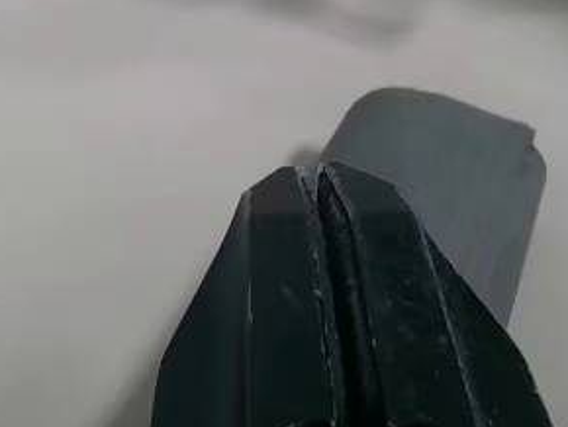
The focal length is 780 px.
The point at (506,145) sits 21.6 centimetres from the camera.
From the lens, the point at (124,32) is about 28.3 centimetres away.
Of the point at (359,10) and the point at (402,181), nearest the camera position is the point at (402,181).
Ranking the point at (357,134) and the point at (361,377) by depth, the farther comes out as the point at (357,134).
The image puts the point at (359,292) at a depth of 7.0 centimetres.
The Euclidean distance from the point at (361,377) to the point at (124,32) measures 24.3 centimetres.
